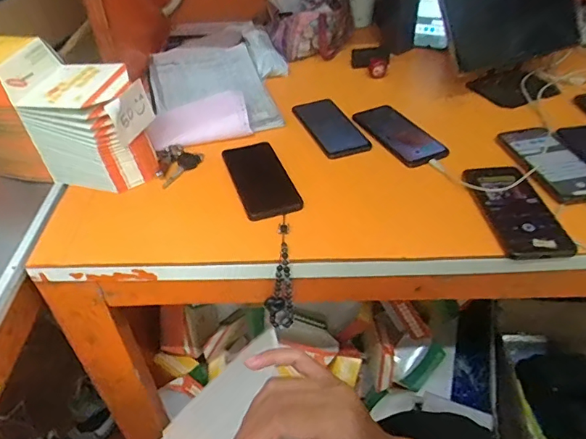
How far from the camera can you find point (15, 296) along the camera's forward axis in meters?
0.572

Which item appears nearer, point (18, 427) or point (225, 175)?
point (225, 175)

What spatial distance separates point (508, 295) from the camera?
24.26 inches

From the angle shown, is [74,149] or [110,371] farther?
[110,371]

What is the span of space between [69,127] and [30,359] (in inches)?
26.84

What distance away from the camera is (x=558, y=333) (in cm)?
104.5

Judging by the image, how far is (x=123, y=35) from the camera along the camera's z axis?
0.821 m

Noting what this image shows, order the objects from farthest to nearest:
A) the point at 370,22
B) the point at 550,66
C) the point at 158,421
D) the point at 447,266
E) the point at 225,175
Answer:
the point at 370,22 > the point at 550,66 > the point at 158,421 > the point at 225,175 > the point at 447,266

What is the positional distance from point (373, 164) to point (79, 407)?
87.9 cm

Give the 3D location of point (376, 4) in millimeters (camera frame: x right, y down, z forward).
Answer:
(183, -474, 1054)

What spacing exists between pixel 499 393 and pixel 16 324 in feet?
2.502

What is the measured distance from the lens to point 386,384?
0.953 meters

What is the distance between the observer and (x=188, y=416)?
34.04 inches

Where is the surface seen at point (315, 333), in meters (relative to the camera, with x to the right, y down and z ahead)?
(0.047, 0.247, 1.037)

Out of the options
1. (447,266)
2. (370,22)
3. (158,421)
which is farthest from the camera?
(370,22)

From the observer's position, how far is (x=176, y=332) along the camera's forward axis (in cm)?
96.3

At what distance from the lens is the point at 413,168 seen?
2.275ft

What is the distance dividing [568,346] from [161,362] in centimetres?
85.2

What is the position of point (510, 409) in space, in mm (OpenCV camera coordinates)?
(374, 327, 838)

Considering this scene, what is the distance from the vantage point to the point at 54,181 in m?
0.689

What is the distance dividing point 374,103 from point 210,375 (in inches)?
26.22

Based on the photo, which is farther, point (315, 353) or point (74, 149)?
point (315, 353)

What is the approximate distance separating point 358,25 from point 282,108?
263mm
